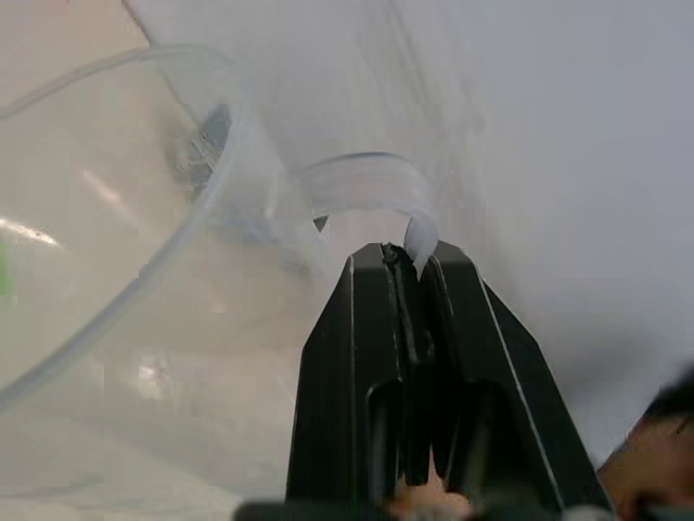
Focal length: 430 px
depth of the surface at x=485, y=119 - 55.7 cm
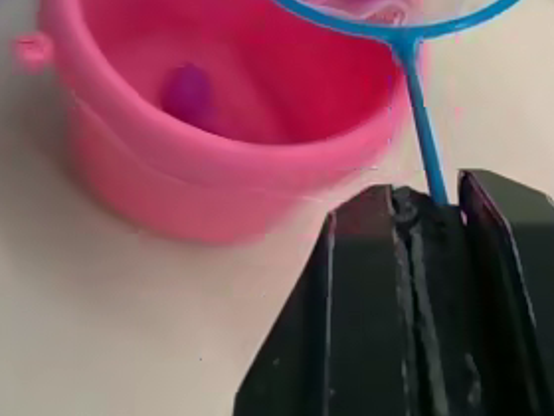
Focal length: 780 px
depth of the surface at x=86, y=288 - 27.3 cm
